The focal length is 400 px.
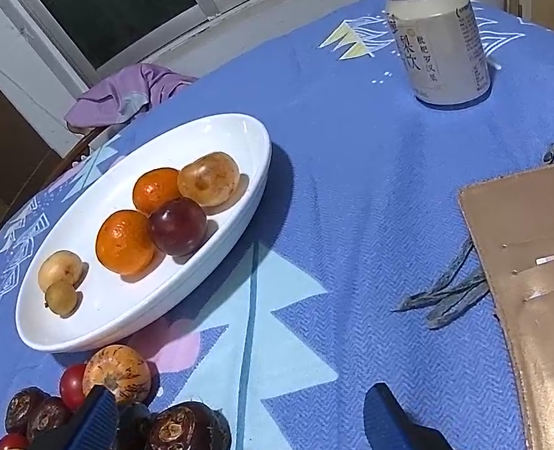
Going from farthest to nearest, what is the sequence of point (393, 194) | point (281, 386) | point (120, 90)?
point (120, 90) → point (393, 194) → point (281, 386)

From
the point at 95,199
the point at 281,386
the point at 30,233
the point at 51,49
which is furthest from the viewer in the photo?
the point at 51,49

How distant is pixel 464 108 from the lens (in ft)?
0.866

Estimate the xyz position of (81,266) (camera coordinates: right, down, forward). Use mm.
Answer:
(-172, 33, 323)

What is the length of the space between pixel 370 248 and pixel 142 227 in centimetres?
15.6

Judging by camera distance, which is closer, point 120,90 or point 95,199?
point 95,199

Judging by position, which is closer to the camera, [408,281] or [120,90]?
[408,281]

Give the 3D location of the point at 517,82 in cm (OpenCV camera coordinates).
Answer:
(18.1, -11.4, 25.1)

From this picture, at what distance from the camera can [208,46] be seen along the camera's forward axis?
1297 mm

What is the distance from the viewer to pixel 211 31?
1267mm

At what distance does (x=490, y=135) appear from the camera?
9.11 inches

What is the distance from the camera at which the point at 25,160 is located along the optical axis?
4.127ft

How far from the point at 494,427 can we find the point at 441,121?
0.697 feet

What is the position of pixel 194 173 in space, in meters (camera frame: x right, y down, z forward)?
(-0.056, -0.037, 0.274)

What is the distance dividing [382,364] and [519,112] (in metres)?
0.200

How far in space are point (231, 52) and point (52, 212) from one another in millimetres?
989

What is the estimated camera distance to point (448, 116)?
0.878ft

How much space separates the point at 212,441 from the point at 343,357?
6.8 centimetres

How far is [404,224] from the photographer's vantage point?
0.211 meters

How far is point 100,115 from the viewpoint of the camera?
111.2cm

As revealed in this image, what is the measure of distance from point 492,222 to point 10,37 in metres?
1.599

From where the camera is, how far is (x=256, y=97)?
441 mm

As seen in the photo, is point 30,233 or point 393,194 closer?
point 393,194
